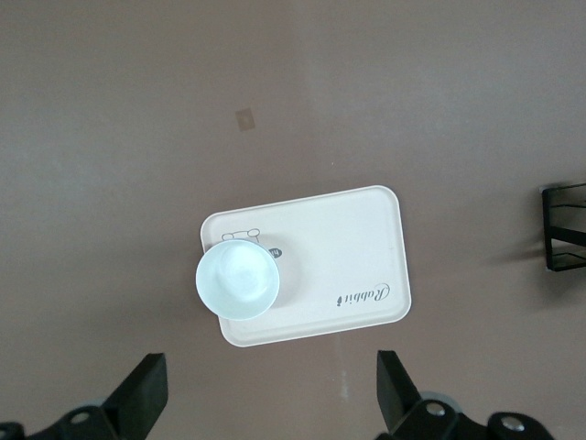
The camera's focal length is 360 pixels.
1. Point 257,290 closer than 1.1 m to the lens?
yes
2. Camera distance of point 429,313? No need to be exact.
about 0.57 m
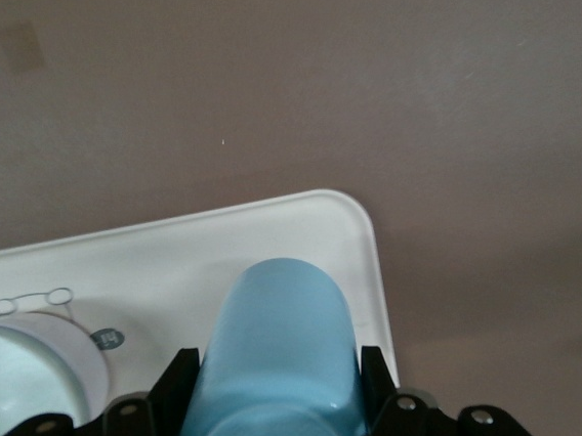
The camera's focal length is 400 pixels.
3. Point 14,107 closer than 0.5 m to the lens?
yes
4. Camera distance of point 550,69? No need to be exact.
about 0.26 m
